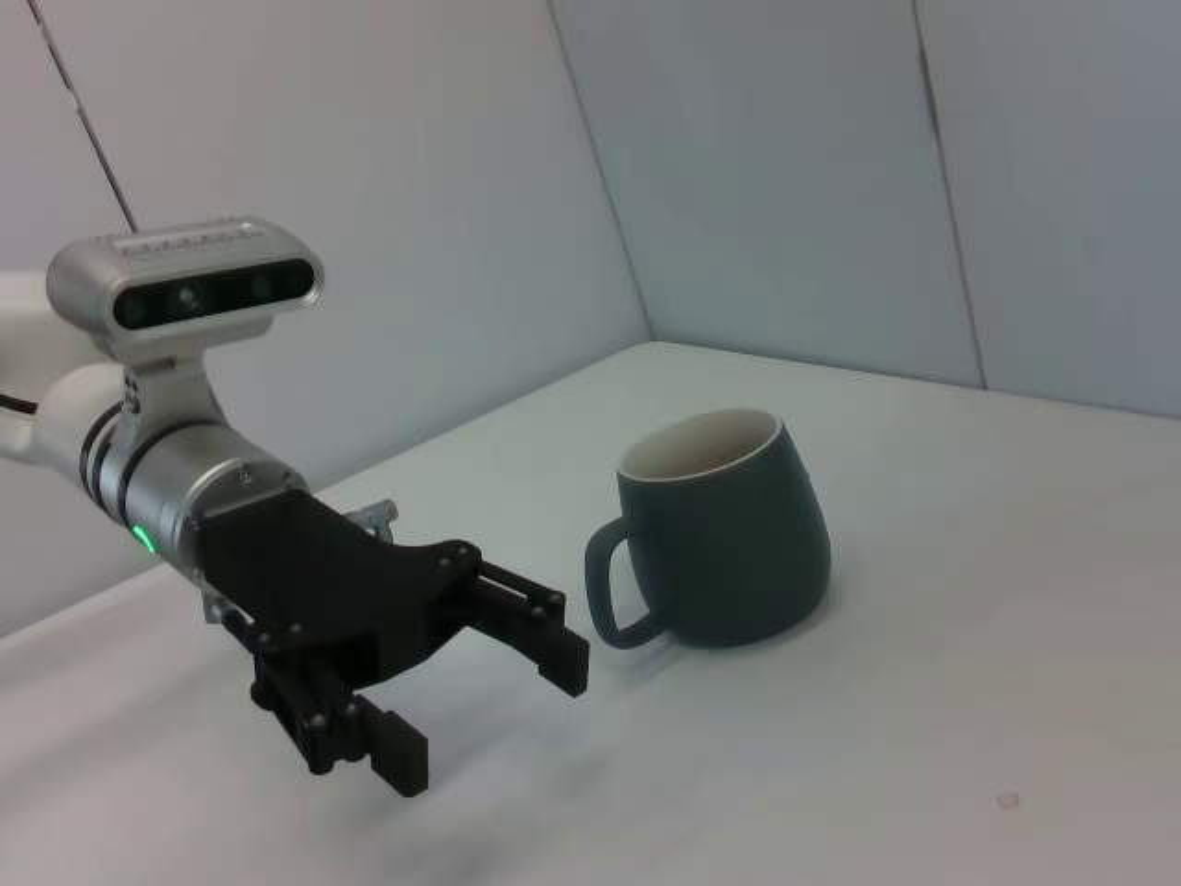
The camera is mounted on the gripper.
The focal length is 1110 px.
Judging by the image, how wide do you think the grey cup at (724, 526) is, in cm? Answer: 10.4 centimetres.
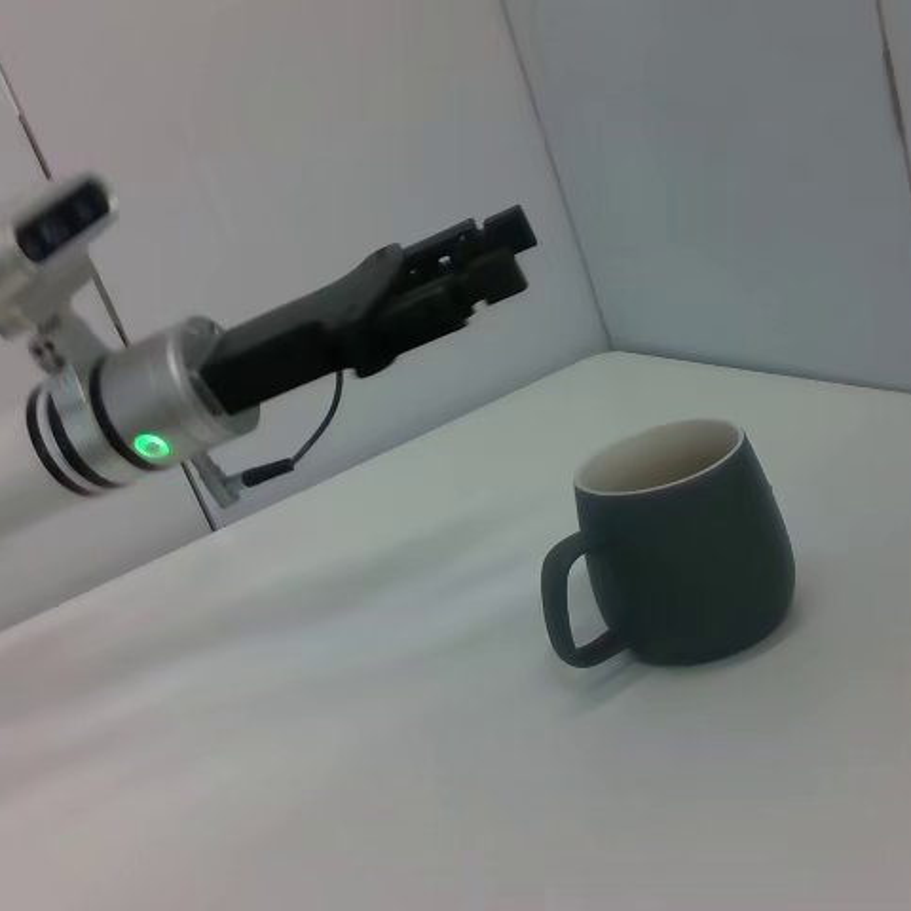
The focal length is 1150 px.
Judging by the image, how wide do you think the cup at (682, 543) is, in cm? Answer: 10.9 centimetres.
